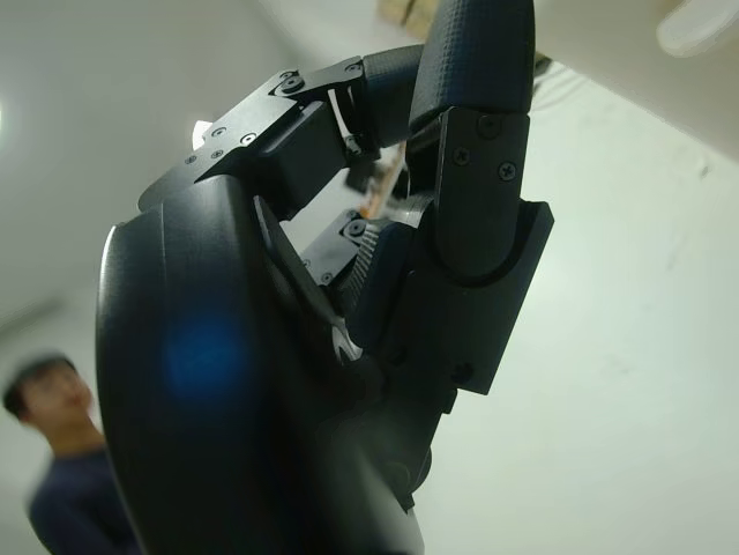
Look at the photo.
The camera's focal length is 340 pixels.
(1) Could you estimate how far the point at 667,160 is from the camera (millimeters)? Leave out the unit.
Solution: 214
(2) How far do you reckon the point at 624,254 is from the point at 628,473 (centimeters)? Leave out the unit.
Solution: 12.9
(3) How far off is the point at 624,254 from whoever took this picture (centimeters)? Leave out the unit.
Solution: 22.3
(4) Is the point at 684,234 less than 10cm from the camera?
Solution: Nope
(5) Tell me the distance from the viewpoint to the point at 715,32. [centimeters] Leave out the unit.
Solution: 6.9
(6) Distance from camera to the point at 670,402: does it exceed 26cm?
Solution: Nope
